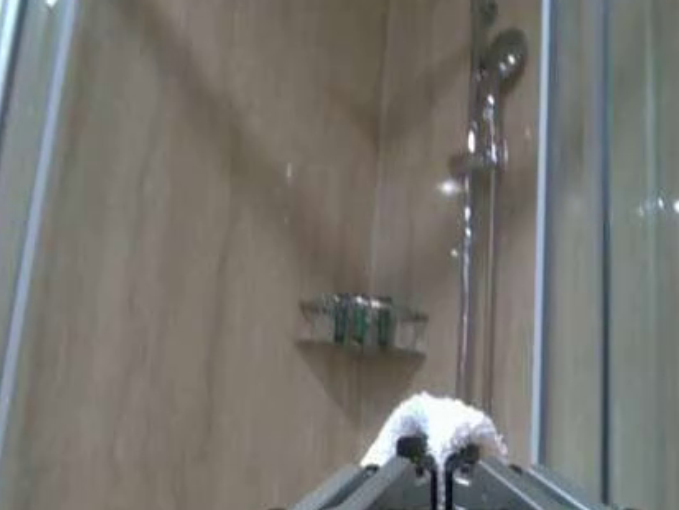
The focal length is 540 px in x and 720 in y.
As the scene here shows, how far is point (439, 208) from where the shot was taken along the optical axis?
1.263 m

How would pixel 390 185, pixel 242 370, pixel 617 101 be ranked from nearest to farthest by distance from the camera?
pixel 617 101 → pixel 242 370 → pixel 390 185

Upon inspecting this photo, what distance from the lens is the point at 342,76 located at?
1435 millimetres

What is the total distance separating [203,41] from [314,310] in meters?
0.514

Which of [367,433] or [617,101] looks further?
[367,433]

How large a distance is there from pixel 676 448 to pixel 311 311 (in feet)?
2.676

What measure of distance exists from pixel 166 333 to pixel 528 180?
2.503 feet

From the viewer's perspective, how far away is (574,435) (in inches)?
32.26

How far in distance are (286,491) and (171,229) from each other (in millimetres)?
488

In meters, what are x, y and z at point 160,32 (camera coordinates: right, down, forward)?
(-0.364, -0.345, 1.163)

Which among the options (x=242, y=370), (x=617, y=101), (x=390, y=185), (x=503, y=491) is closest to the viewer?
(x=503, y=491)

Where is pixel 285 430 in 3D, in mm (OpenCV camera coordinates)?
(-117, 297, 1219)

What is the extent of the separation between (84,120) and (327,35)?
0.623m

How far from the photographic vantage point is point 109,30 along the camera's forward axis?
1.103 m

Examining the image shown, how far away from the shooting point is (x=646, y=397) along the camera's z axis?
747mm

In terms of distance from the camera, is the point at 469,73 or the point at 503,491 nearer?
the point at 503,491

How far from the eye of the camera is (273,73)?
1.313 m

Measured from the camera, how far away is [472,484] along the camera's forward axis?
0.160 meters

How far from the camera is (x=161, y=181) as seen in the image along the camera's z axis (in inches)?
44.62

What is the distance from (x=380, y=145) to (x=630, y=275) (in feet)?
2.648

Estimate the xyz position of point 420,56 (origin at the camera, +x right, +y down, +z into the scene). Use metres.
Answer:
(0.219, -0.396, 1.411)

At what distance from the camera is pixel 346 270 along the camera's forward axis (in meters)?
1.376
